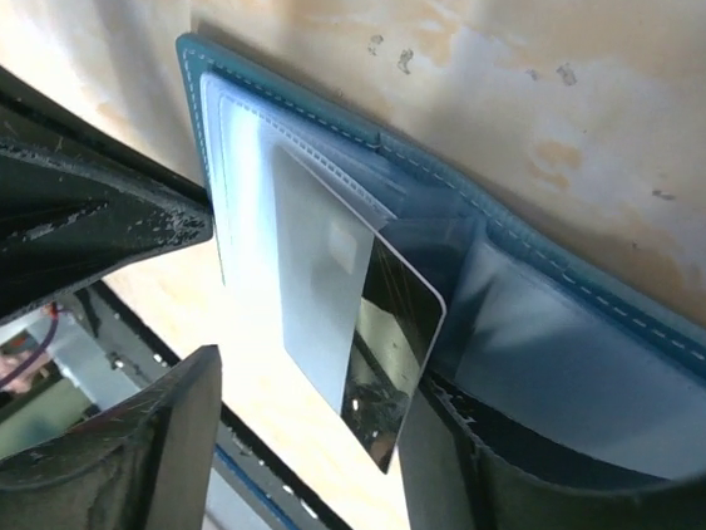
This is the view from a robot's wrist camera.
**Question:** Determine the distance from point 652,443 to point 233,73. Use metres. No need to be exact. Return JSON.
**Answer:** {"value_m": 0.11}

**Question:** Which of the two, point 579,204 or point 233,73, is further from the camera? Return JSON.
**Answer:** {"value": "point 233,73"}

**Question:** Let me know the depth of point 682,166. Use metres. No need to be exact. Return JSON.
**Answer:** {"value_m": 0.08}

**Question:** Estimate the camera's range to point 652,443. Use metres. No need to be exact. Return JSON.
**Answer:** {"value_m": 0.10}

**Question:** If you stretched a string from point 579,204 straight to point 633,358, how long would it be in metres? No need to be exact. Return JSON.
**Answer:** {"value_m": 0.03}

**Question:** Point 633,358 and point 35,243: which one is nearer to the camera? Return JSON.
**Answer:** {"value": "point 633,358"}

